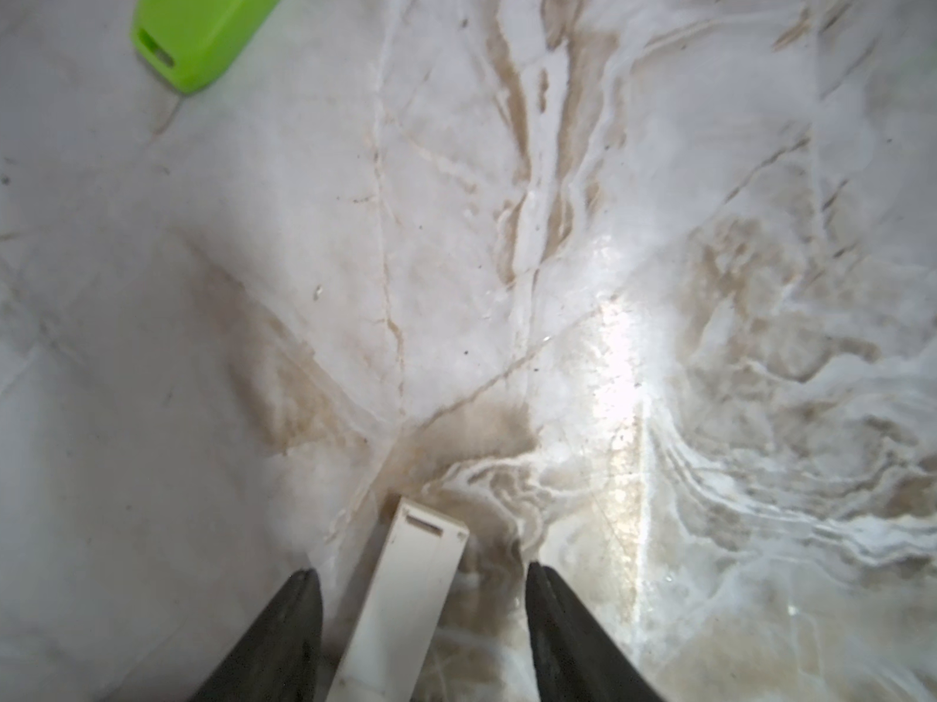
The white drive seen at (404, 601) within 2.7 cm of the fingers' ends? yes
